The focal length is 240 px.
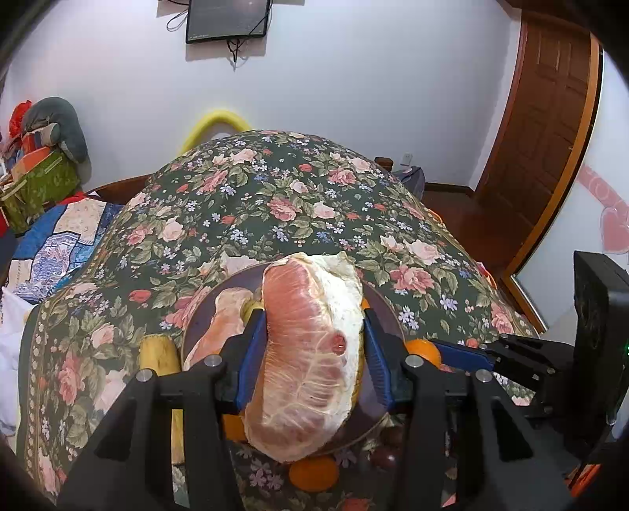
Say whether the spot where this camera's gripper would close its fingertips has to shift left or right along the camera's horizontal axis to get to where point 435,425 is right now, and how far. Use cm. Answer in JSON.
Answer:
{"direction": "right", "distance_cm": 3.3}

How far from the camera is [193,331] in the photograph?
186mm

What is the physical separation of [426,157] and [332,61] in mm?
1027

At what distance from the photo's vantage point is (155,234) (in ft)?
1.066

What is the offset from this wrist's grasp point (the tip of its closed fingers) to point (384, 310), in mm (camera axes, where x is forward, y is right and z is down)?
(93, 67, 20)

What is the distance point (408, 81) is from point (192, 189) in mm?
1468

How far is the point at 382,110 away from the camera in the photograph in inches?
50.63

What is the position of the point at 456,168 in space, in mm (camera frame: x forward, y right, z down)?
(1767, 1240, -751)

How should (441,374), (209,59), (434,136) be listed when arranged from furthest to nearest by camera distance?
1. (434,136)
2. (209,59)
3. (441,374)

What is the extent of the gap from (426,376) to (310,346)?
0.169 feet

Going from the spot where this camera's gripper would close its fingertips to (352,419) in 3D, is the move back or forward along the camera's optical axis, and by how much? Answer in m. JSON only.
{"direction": "forward", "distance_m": 0.019}

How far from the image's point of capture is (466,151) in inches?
64.97

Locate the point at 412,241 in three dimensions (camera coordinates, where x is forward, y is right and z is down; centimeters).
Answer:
(35.4, 15.0, -1.9)

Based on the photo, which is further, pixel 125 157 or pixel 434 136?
pixel 434 136

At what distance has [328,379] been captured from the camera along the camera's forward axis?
0.095m

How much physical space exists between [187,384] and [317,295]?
0.222ft

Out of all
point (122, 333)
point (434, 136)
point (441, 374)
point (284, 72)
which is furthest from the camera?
point (434, 136)

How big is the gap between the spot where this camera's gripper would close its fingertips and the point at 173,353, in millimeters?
127

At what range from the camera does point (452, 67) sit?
43.00 inches

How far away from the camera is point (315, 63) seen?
1000mm

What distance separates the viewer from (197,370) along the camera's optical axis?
0.068 metres

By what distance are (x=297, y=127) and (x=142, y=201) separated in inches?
42.47

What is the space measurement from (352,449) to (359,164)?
0.527m

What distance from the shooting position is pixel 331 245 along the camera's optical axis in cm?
32.5

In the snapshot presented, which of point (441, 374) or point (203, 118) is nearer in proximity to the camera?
point (441, 374)

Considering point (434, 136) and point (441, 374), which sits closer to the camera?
point (441, 374)

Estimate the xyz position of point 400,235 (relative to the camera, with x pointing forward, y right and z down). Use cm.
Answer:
(35.8, 13.2, -2.8)
